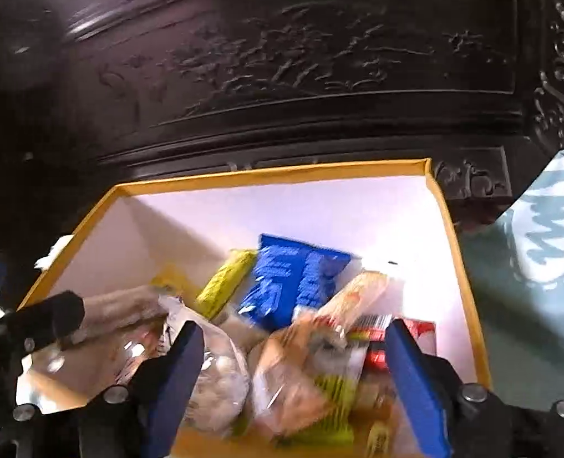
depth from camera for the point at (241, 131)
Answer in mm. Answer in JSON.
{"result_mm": 353}
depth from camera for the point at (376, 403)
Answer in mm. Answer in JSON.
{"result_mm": 205}
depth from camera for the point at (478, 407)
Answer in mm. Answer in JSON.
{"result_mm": 63}
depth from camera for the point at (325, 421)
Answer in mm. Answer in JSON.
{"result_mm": 185}
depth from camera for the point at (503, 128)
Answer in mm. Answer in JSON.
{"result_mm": 297}
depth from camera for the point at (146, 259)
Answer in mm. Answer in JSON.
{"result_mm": 392}
